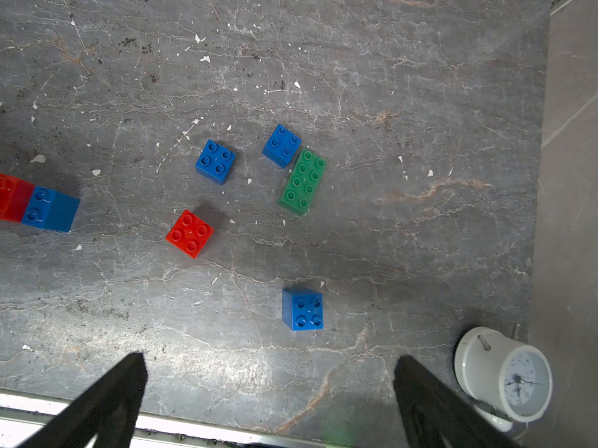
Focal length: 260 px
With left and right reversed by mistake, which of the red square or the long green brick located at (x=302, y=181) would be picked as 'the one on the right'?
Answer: the red square
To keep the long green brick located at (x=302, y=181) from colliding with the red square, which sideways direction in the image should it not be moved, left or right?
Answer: left
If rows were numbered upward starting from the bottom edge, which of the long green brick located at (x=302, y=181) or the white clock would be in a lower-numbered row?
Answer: the white clock
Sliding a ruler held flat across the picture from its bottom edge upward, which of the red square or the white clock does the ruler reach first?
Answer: the white clock
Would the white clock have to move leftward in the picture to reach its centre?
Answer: yes
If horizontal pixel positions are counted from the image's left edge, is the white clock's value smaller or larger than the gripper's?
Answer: larger
